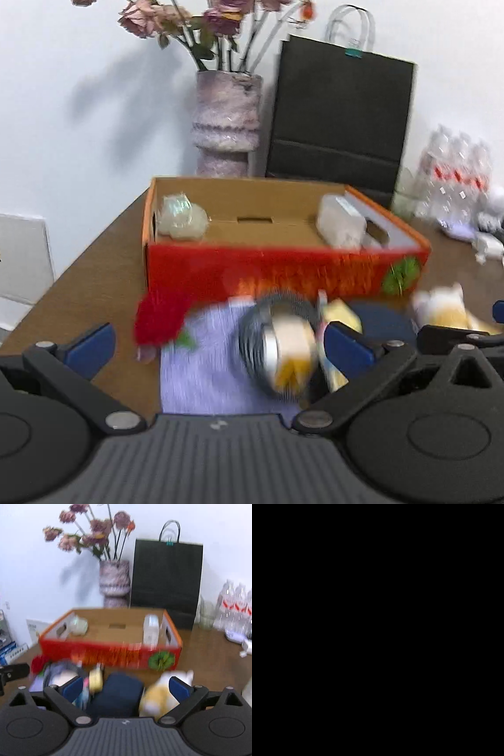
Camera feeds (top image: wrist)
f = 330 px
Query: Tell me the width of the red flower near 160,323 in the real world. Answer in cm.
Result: 3.8
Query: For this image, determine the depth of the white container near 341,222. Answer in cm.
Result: 43.3
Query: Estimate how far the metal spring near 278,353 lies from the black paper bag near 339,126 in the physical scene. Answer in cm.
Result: 46.6
